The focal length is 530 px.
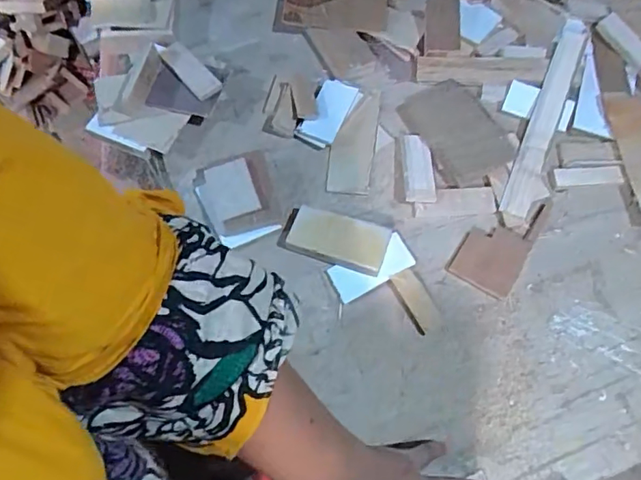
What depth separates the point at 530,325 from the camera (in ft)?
1.73

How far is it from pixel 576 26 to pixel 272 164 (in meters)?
0.43

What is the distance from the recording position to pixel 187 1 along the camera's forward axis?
2.326 ft

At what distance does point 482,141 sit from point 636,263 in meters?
0.21

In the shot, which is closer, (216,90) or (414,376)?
(414,376)

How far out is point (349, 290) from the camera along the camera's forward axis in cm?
54.0

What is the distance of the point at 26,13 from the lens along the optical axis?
52.16 inches

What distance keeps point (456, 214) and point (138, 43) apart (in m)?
0.44

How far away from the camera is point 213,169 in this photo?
1.909 ft

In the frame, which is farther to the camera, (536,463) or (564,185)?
(564,185)

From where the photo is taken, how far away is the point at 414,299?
0.54 m

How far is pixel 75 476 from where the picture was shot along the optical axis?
21.2 centimetres

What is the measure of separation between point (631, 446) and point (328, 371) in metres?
0.29

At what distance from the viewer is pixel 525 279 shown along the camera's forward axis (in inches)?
21.47

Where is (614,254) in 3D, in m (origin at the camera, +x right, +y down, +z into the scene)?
(0.319, 0.016, 0.560)

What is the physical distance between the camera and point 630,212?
0.57 metres

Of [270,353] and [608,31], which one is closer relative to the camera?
[270,353]

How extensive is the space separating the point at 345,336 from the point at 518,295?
0.606 feet

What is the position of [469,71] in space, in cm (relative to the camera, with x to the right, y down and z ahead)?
(18.6, -21.1, 64.9)

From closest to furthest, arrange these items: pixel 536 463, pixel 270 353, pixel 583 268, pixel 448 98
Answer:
pixel 270 353 → pixel 536 463 → pixel 583 268 → pixel 448 98

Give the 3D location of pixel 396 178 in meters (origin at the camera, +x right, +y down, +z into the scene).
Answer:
(0.088, -0.070, 0.599)

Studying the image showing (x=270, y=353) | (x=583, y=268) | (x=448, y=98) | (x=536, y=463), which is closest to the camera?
(x=270, y=353)

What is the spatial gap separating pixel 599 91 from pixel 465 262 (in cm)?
29.1
